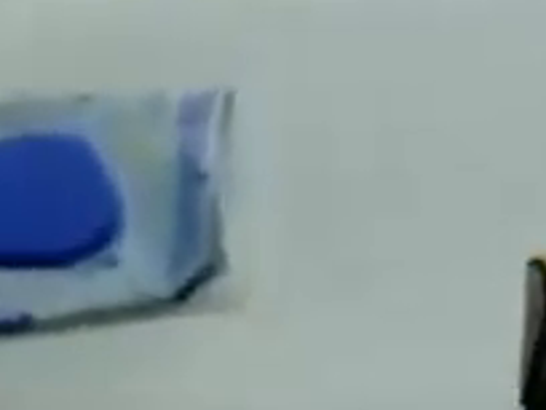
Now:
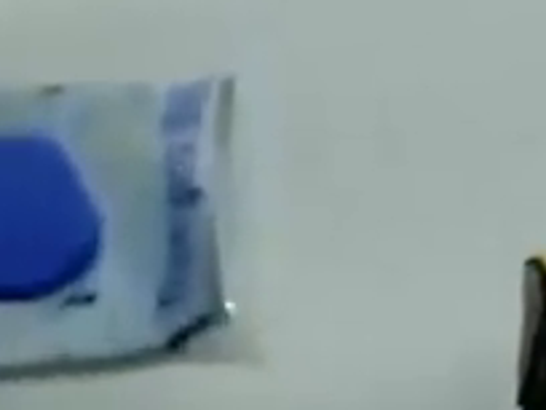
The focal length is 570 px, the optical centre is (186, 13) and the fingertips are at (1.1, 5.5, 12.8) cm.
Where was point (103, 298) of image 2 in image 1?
[124, 263]
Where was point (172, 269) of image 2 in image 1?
[183, 237]
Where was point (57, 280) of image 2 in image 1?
[84, 249]
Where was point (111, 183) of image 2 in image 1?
[132, 174]
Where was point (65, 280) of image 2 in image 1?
[91, 249]
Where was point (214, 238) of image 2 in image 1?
[217, 211]
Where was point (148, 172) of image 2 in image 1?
[164, 167]
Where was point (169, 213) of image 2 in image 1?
[181, 193]
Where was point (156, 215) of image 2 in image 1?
[170, 198]
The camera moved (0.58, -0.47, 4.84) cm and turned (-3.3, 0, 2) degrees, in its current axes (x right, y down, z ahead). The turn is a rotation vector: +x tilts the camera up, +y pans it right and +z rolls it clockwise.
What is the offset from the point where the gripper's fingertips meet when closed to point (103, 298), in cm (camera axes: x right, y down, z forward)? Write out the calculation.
In image 1: (124, 263)
Lens distortion: too large to triangulate
Estimated depth ≈ 16.6 cm
Right of the camera ≈ -2.7 cm
Down from the camera ≈ 9.2 cm
From the fingertips = (right, down, depth) - fingertips = (-2.7, 9.2, 16.6) - (1.1, 5.5, 12.8) = (-3.8, 3.7, 3.8) cm
Between the fingers? no
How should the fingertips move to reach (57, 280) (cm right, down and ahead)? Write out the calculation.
In image 1: (84, 249)
Lens distortion: too large to triangulate
Estimated depth ≈ 17.4 cm
Right of the camera ≈ -4.4 cm
Down from the camera ≈ 9.0 cm
From the fingertips = (right, down, depth) - fingertips = (-4.4, 9.0, 17.4) - (1.1, 5.5, 12.8) = (-5.5, 3.5, 4.6) cm
Between the fingers? no
